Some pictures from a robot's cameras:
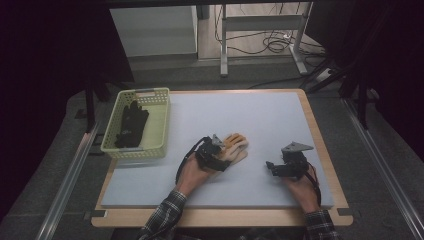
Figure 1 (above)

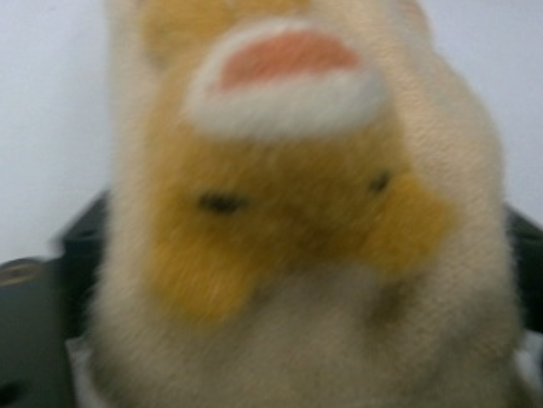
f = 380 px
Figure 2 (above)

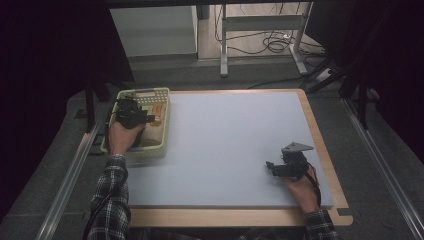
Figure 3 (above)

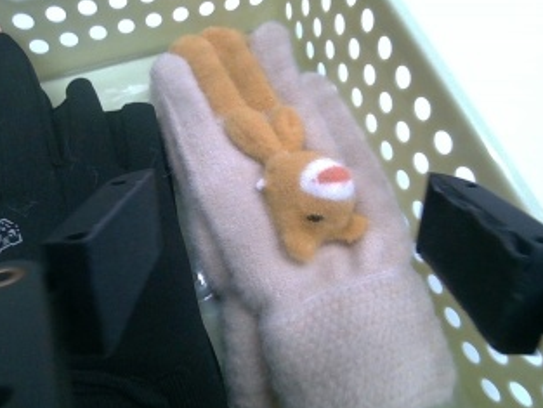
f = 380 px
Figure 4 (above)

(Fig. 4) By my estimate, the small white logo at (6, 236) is 13.9 centimeters from the camera.
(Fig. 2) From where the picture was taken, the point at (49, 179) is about 11.3 centimeters away.
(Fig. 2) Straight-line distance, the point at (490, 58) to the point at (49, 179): 15.1 centimeters.
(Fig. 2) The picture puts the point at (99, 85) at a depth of 12.5 centimeters.
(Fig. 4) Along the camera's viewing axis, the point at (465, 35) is 25.1 centimeters out.
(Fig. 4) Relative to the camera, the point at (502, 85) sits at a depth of 23.9 centimeters.
